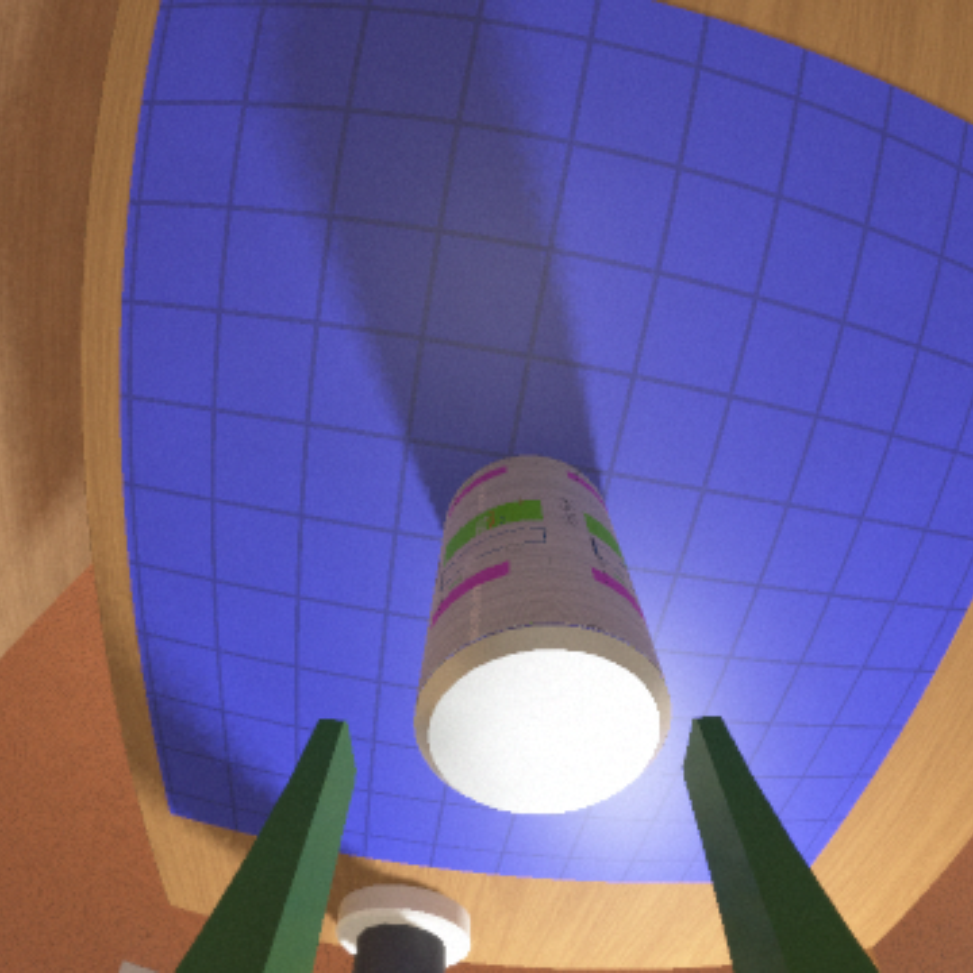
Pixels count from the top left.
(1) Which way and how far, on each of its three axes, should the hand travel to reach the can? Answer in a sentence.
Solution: The move that takes the tool tip to the can, in its own frame, is 0.4 cm to the right, 0.6 cm up and 2.8 cm forward.
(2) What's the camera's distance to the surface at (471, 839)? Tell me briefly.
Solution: The surface at (471, 839) is at a depth of 34.7 cm.
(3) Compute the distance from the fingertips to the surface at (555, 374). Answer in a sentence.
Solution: The Euclidean distance from the gripper fingertips to the surface at (555, 374) is 15.5 cm.
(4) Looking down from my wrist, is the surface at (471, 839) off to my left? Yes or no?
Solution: yes
